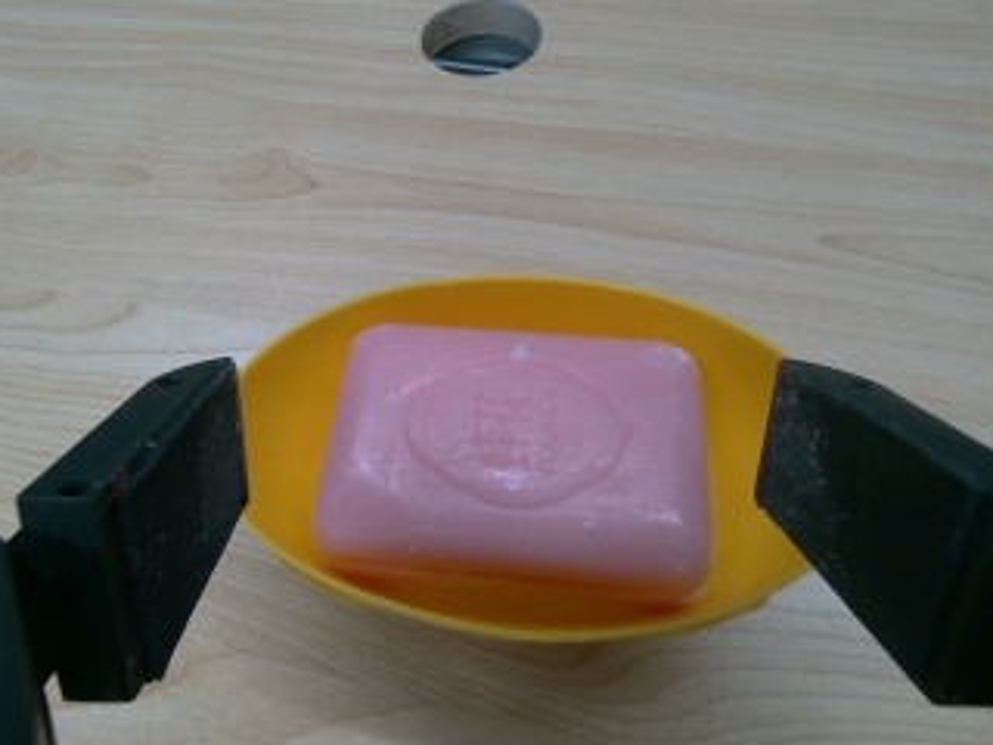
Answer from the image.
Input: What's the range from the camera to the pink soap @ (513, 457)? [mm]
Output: 133 mm
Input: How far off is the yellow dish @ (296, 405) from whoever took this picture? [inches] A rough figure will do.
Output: 6 in
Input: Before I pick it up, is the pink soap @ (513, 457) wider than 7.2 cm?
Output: Nope
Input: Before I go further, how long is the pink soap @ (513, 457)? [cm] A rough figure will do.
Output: 7 cm
